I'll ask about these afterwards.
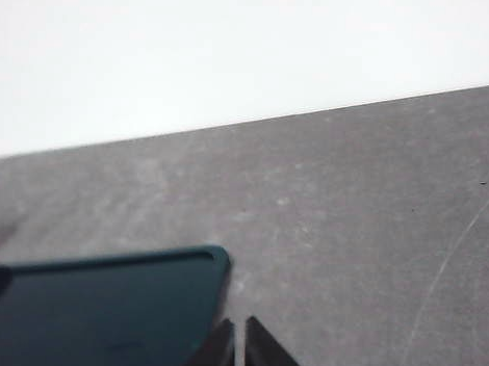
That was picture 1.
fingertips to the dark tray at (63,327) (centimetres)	27.4
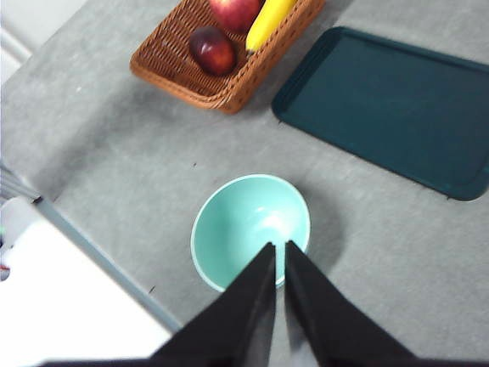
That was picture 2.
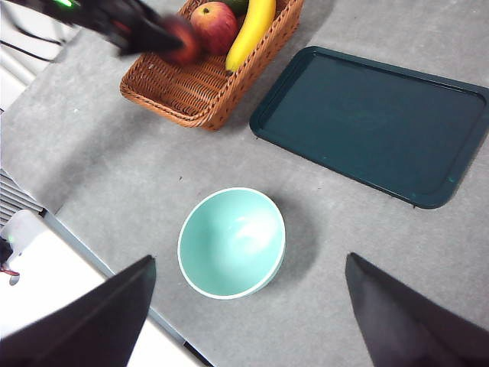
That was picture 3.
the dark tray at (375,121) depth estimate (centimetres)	41.7
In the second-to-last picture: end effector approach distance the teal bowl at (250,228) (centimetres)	26.2
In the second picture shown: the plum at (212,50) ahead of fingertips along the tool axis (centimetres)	41.4
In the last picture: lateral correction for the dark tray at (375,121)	right
